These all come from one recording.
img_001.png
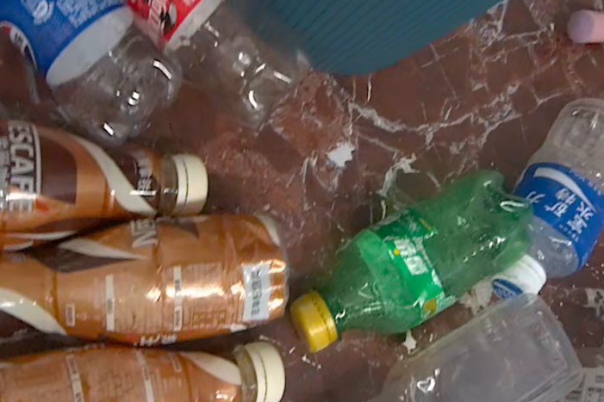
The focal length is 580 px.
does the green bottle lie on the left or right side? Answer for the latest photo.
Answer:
right
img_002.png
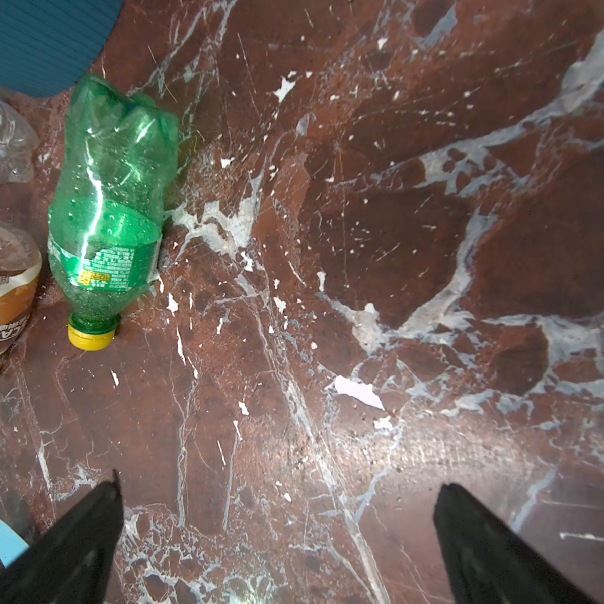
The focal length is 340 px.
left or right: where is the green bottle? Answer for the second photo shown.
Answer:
left
